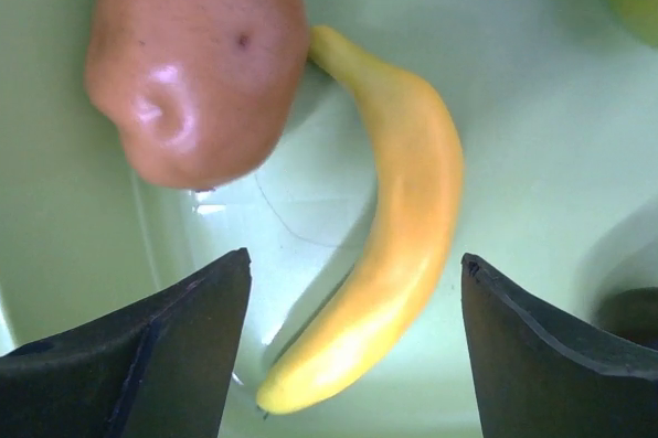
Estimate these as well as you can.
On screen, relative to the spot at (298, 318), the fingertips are higher.
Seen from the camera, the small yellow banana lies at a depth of 0.18 m.
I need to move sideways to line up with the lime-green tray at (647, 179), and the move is 0.12 m to the right.
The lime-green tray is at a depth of 0.20 m.
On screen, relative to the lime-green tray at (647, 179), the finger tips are lower.
